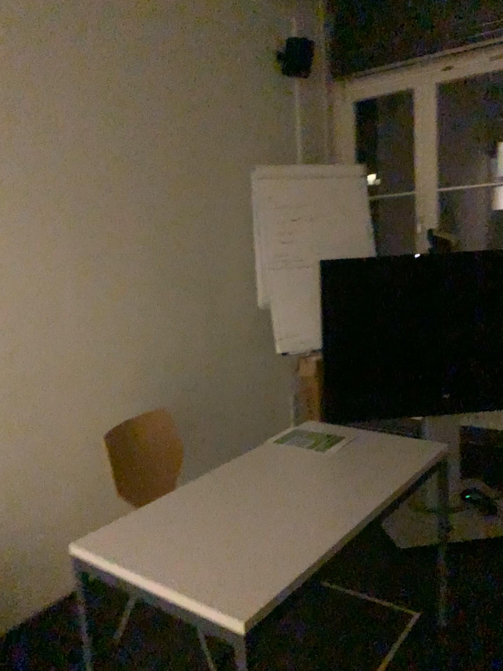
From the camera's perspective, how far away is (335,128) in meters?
4.27

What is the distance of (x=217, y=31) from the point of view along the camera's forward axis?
319cm

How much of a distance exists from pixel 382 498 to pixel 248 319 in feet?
6.73

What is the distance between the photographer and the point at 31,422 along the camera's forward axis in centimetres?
232

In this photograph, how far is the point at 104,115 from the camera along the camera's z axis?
2.56 m

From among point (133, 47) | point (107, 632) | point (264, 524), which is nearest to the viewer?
point (264, 524)

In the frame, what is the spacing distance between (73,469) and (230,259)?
1527mm

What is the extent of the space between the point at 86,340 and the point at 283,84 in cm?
230

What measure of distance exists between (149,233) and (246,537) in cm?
178

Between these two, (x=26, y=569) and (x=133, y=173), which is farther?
(x=133, y=173)

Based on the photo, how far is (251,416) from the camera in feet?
11.8

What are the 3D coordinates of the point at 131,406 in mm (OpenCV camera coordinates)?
(-587, 384, 2760)

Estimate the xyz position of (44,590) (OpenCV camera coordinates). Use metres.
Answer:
(-0.87, 1.11, 2.38)

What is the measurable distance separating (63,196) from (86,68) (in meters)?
0.59

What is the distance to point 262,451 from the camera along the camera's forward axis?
210cm

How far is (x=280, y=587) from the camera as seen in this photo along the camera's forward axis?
1238 millimetres

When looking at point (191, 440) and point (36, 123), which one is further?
point (191, 440)

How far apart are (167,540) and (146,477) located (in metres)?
0.79

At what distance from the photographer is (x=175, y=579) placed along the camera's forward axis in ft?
4.21

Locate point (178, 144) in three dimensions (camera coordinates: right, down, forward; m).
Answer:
(-0.38, -0.97, 2.96)

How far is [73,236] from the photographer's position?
2445 millimetres

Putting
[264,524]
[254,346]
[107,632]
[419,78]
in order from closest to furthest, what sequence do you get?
[264,524]
[107,632]
[254,346]
[419,78]

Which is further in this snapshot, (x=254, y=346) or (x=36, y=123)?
(x=254, y=346)
